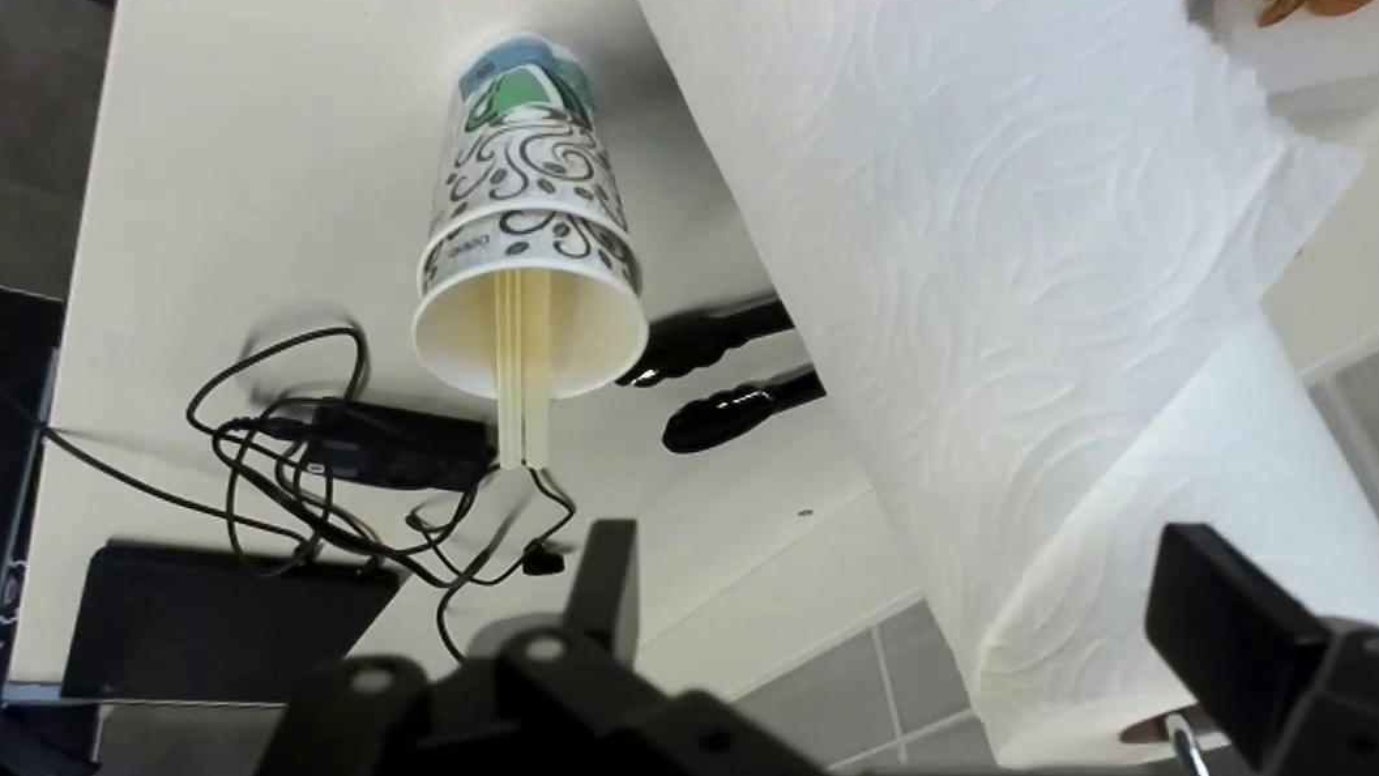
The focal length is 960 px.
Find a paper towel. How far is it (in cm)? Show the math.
Pixel: (1030, 195)
Endpoints: (838, 409), (1358, 162)
Span in the image = sqrt((1358 - 838)**2 + (409 - 162)**2) = 576 px
Actual span ~ 13.2 cm
Depth = focal length * actual span / span in the image = 960 * 13.2 / 576 = 22.0 cm
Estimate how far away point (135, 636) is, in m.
0.853
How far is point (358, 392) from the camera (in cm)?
61.6
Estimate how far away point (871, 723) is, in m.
0.823
